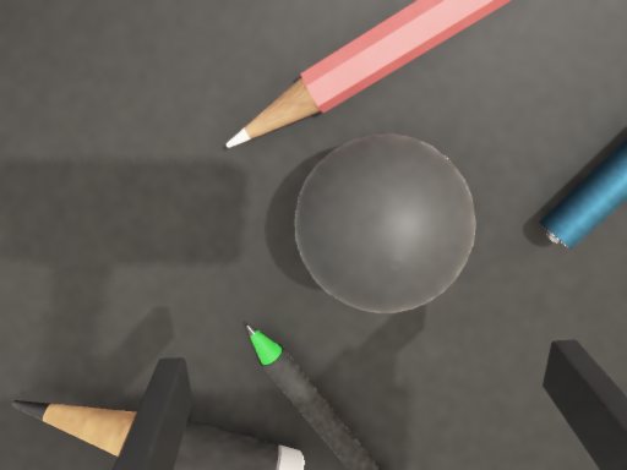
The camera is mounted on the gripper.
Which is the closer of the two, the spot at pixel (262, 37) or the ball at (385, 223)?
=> The ball at (385, 223).
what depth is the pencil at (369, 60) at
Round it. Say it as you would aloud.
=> Four inches.
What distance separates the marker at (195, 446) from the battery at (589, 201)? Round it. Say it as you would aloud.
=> Five inches.
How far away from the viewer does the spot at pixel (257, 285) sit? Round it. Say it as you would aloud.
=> Five inches.
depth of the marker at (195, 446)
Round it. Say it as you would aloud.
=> Six inches.
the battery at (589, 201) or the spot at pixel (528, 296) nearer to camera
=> The battery at (589, 201).
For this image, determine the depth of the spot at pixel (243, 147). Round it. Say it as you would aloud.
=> Five inches.
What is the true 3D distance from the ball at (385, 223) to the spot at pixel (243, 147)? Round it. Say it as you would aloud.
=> Two inches.
